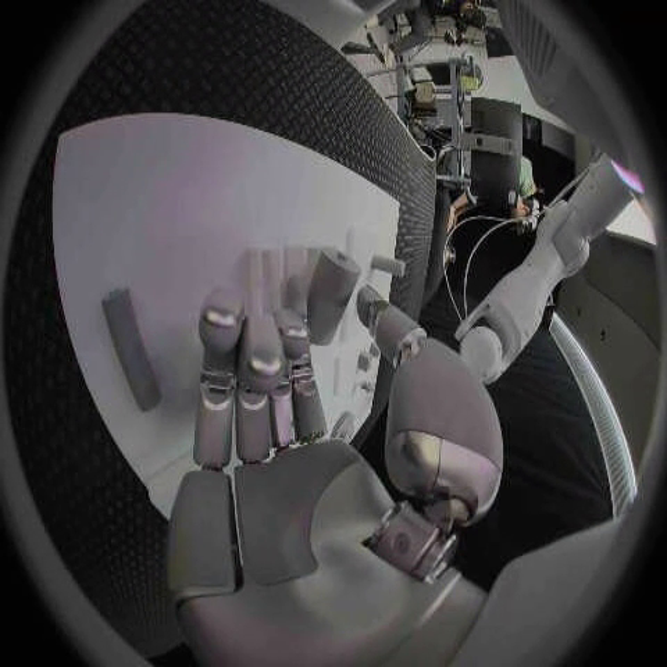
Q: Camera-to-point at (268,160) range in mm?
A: 100
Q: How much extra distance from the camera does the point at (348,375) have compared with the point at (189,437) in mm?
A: 167
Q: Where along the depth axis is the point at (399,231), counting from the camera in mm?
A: 308
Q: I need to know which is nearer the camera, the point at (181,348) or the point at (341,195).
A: point at (181,348)
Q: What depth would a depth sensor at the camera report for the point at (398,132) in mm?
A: 229
